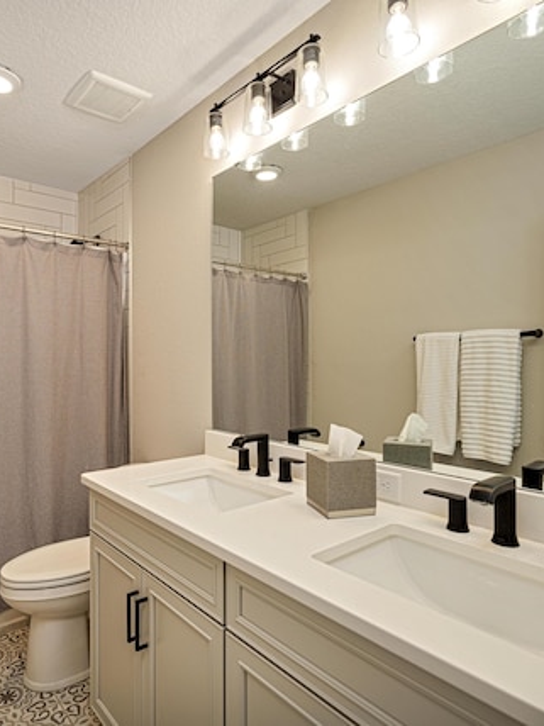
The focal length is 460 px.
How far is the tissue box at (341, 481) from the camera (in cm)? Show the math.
Edges: (305, 485), (377, 485)
Actual size ≈ 17.7 cm
Size in pixels = 377 - 305 = 72 px
Distance = focal length * actual size / size in pixels = 460 * 17.7 / 72 = 113.1 cm
